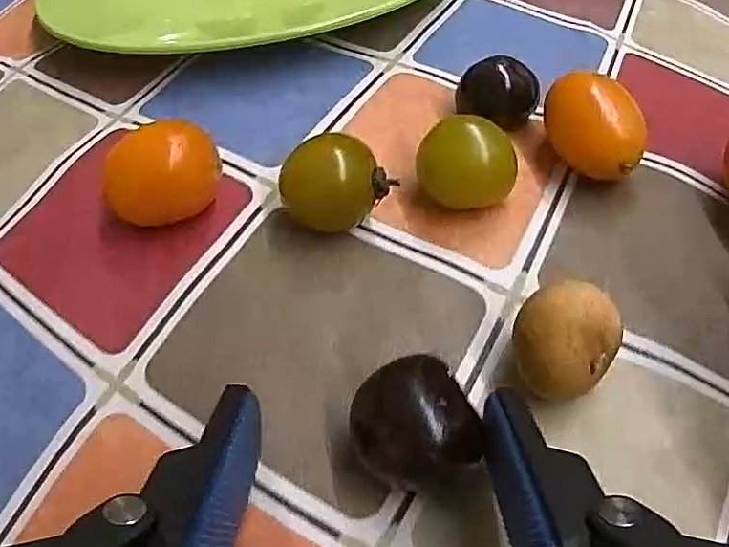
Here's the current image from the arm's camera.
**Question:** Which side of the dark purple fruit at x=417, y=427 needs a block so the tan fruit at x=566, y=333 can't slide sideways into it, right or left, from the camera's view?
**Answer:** Right.

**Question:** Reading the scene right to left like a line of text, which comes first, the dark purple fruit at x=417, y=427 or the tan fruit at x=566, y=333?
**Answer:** The tan fruit.

